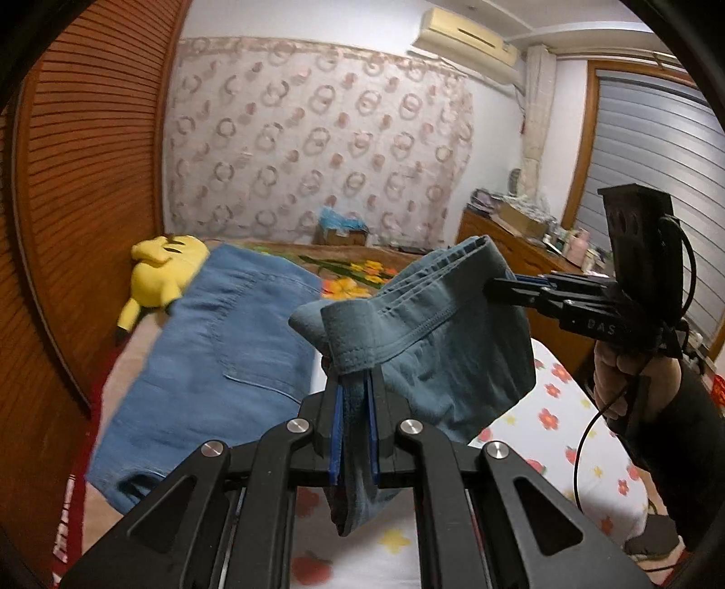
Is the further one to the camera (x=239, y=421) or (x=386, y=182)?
(x=386, y=182)

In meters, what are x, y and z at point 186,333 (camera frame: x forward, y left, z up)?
(0.221, 0.152, -0.026)

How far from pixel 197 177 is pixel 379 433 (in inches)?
80.38

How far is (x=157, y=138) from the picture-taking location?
2.211 feet

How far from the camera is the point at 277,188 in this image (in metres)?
1.731

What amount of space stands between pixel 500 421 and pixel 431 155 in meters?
1.959

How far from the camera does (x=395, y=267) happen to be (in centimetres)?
131.8

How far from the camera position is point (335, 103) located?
1.500 meters

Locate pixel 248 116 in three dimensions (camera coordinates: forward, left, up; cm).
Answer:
(142.1, 68.7, 121.7)

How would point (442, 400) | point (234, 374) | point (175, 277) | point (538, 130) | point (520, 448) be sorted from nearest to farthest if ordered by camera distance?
1. point (442, 400)
2. point (234, 374)
3. point (520, 448)
4. point (175, 277)
5. point (538, 130)

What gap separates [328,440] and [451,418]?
0.103 m

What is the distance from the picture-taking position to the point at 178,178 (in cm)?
151.8

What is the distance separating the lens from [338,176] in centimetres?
178.0

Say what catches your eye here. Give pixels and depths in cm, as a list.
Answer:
- bed (567,408): 34.1 cm
- teal pants (426,326): 15.2 cm

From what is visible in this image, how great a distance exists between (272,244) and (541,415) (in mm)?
1221

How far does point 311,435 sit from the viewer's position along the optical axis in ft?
0.243

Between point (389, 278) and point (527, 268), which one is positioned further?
point (527, 268)

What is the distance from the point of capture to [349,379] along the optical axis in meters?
0.106
